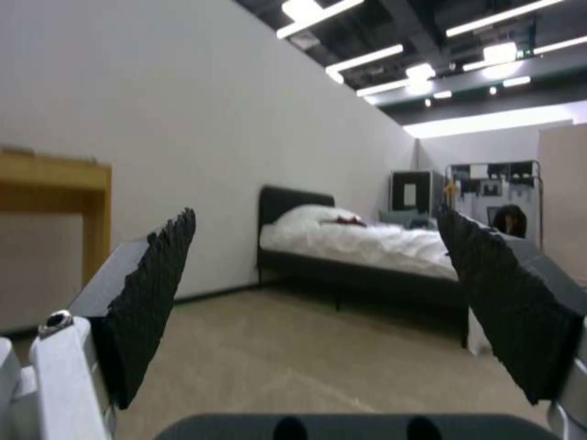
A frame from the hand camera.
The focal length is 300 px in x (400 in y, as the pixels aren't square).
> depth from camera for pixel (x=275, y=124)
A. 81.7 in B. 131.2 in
B. 131.2 in
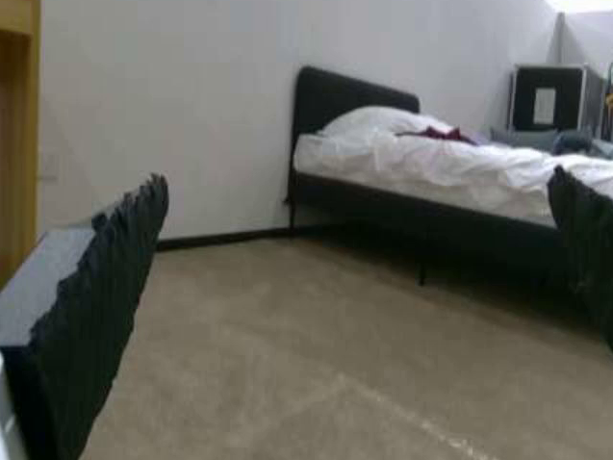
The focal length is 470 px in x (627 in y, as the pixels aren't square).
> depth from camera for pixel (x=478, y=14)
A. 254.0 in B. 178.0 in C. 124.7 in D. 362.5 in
B. 178.0 in
